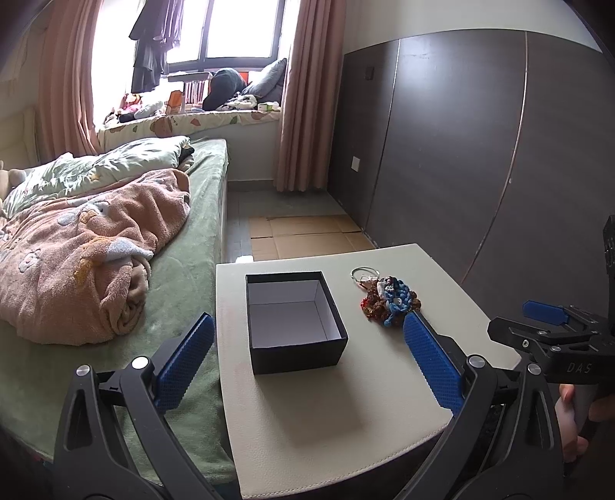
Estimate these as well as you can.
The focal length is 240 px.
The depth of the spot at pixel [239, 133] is 155 centimetres.
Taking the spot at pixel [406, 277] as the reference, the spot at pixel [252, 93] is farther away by 120 centimetres.
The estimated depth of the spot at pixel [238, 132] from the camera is 155 centimetres.
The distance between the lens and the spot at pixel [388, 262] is 46 centimetres.
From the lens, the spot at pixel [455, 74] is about 60 centimetres away.
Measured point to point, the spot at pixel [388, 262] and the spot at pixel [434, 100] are 80 centimetres apart.
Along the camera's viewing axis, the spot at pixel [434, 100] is 75 centimetres out.
